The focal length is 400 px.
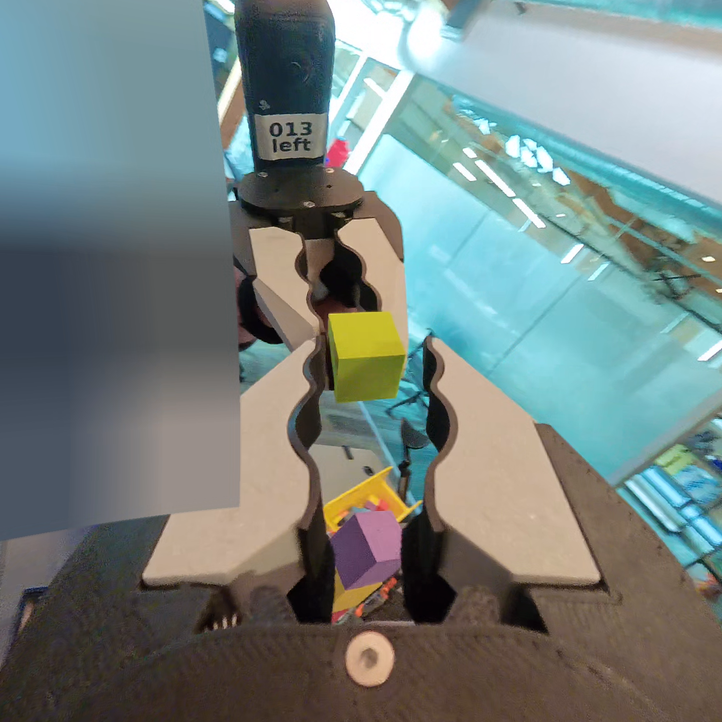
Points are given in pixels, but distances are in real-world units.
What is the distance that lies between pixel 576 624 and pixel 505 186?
332.7 centimetres

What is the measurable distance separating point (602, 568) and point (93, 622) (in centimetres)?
7.5

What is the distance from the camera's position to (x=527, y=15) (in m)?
3.04

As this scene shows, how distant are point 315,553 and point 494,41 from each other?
4169 mm

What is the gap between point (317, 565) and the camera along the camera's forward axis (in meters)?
0.07

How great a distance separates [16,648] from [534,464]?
0.09 meters

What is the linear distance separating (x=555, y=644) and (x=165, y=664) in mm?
48

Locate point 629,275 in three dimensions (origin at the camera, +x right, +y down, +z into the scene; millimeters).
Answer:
(1460, -452, 2162)

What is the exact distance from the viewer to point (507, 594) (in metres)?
0.06

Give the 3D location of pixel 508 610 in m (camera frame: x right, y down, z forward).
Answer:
(0.024, 0.041, 0.063)

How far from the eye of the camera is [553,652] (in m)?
0.05

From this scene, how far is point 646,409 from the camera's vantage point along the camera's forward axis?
1.93 meters

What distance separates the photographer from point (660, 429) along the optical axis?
6.121ft

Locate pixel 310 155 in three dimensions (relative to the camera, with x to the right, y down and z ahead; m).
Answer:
(-0.030, -0.122, 0.252)

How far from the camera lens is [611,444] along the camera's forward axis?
6.586ft

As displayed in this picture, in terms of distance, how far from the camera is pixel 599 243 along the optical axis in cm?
234.1

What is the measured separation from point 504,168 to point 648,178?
1070mm

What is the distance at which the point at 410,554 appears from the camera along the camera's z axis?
13.92 inches
